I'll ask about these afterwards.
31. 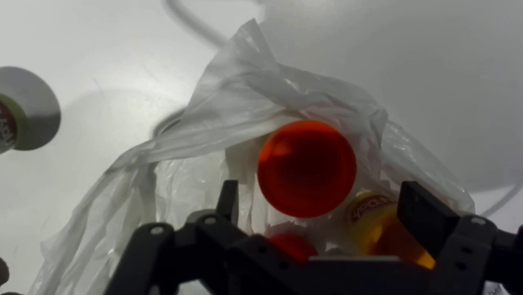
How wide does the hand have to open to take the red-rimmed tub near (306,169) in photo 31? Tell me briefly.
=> Looks like 5.1 centimeters.
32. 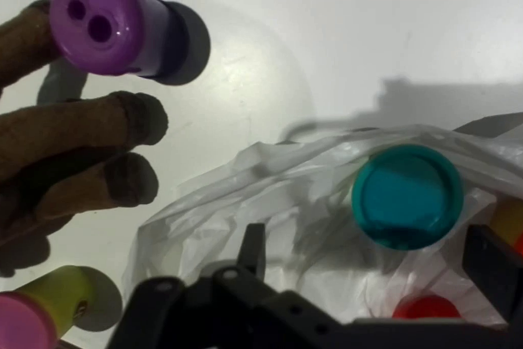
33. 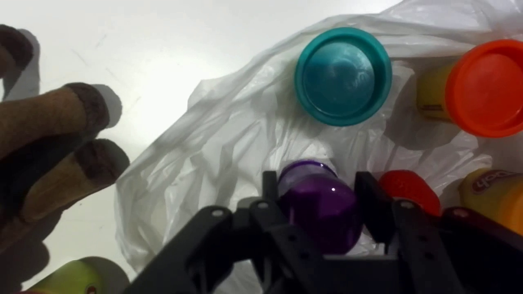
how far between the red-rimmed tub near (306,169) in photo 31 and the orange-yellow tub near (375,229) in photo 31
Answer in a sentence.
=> It comes to 5.8 centimeters.
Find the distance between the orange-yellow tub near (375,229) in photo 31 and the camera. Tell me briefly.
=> Estimated at 17.4 centimeters.
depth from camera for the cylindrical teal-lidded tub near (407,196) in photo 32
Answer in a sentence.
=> I'd estimate 17.9 centimeters.
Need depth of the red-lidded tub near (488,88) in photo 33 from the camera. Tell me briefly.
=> About 16.3 centimeters from the camera.
